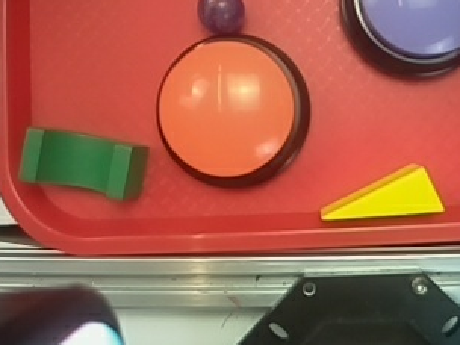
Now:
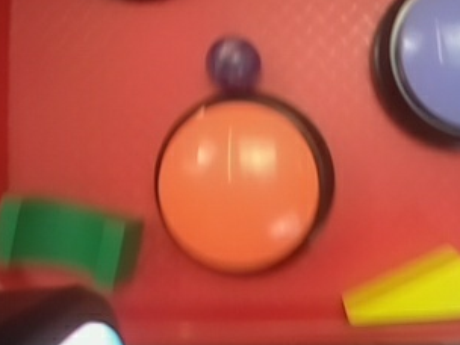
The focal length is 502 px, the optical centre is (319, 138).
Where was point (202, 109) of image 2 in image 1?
[194, 49]
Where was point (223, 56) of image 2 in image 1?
[211, 4]
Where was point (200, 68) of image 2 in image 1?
[193, 16]
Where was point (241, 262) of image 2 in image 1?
[231, 175]
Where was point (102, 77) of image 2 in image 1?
[110, 29]
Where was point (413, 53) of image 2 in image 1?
out of view
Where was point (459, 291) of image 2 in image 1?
[419, 198]
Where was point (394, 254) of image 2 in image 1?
[365, 173]
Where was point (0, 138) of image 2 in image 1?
[25, 84]
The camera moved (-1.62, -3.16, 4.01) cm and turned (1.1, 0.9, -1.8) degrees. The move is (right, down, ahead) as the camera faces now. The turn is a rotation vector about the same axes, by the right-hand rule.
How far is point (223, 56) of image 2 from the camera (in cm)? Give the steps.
In image 1: (211, 4)
Lens distortion: small
With the camera's turn undone = (211, 4) rotated by (-1.1, -0.9, 1.8) degrees = (207, 10)
Disparity in y = 10 - 56 = -46 px
Pixels from centre = 10 - 138 = -128 px
Depth = (focal length * move down - pixels from centre * move ahead) / disparity = (502 * (-3.16) - (-128) * 4.01) / (-46) = (-1586.32 - (-513.28)) / (-46) = -1073.04 / (-46) = 23.3 cm
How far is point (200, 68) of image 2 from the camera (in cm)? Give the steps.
In image 1: (193, 16)
Lens distortion: small
With the camera's turn undone = (193, 16) rotated by (-1.1, -0.9, 1.8) degrees = (189, 22)
Disparity in y = 22 - 68 = -46 px
Pixels from centre = 22 - 138 = -116 px
Depth = (focal length * move down - pixels from centre * move ahead) / disparity = (502 * (-3.16) - (-116) * 4.01) / (-46) = (-1586.32 - (-465.16)) / (-46) = -1121.16 / (-46) = 24.4 cm
